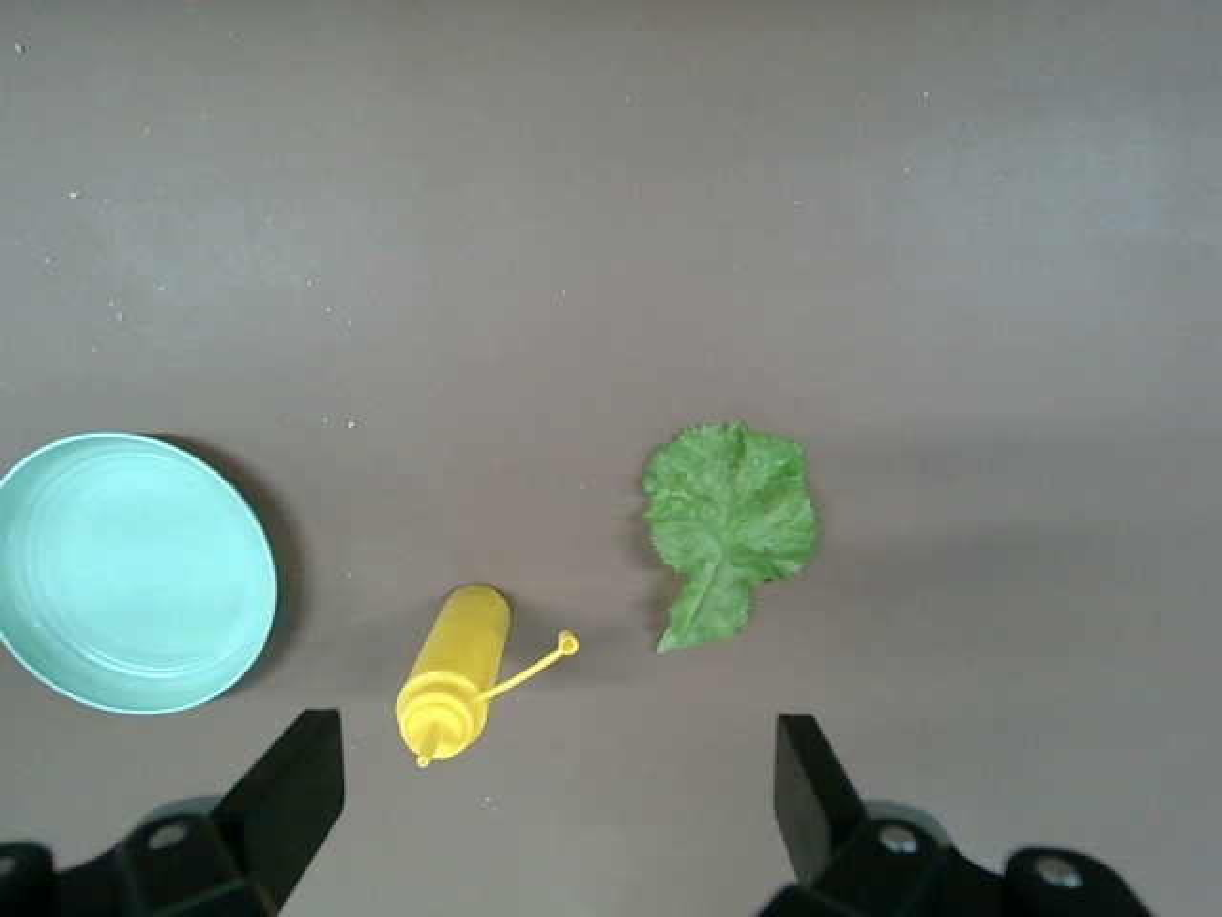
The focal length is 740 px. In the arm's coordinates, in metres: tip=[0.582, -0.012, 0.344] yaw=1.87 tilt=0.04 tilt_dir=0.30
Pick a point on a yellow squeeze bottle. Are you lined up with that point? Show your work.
Yellow squeeze bottle: pixel (447, 692)
Where the gripper would land: (595, 468)
Error right in the image ≈ -0.075 m
Error up in the image ≈ -0.092 m
Image right, in the arm's axes = (cos(yaw), sin(yaw)) = (cos(1.87), sin(1.87)) = (-0.295, 0.956)
Image up, in the arm's axes = (-sin(yaw), cos(yaw)) = (-0.956, -0.295)
Move = error right * image right + error up * image up = -0.075 * (-0.295, 0.956) + (-0.092) * (-0.956, -0.295) = (0.110, -0.045) m
Target = tip + move = (0.582, -0.012) + (0.110, -0.045) = (0.692, -0.057) m
Length of the move = sqrt(0.110^2 + (-0.045)^2) = 0.119 m
Lined up (within 0.02 m)? 0.119 >= 0.02, so no
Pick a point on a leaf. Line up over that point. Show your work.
Leaf: pixel (732, 516)
Where the gripper would land: (595, 468)
Error right in the image ≈ 0.092 m
Error up in the image ≈ -0.031 m
Image right, in the arm's axes = (cos(yaw), sin(yaw)) = (cos(1.87), sin(1.87)) = (-0.295, 0.956)
Image up, in the arm's axes = (-sin(yaw), cos(yaw)) = (-0.956, -0.295)
Move = error right * image right + error up * image up = 0.092 * (-0.295, 0.956) + (-0.031) * (-0.956, -0.295) = (0.002, 0.097) m
Target = tip + move = (0.582, -0.012) + (0.002, 0.097) = (0.584, 0.085) m
Length of the move = sqrt(0.002^2 + 0.097^2) = 0.097 m
Lined up already (within 0.02 m)? 0.097 >= 0.02, so no
